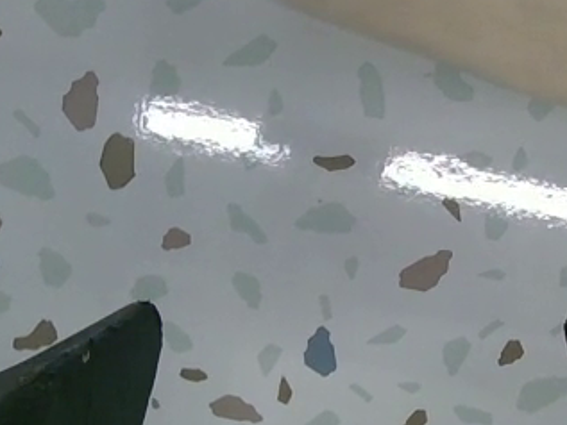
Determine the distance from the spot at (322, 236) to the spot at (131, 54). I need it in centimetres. 9.0 centimeters
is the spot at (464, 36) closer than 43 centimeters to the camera Yes
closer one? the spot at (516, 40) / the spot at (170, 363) The spot at (516, 40)
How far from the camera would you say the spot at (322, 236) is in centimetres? 25.5 centimeters
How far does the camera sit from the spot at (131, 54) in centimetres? 24.0 centimeters
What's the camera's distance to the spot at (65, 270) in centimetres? 27.4 centimeters
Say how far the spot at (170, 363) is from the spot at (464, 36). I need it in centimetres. 16.7 centimeters
